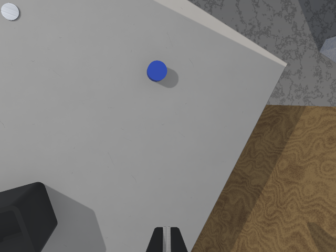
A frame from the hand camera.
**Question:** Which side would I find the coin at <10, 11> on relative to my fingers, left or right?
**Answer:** left

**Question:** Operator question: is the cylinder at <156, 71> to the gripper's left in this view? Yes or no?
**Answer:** Yes

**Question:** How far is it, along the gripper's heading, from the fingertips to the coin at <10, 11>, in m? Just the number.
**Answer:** 0.257

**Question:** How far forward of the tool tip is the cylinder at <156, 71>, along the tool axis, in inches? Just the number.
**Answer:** 9.9

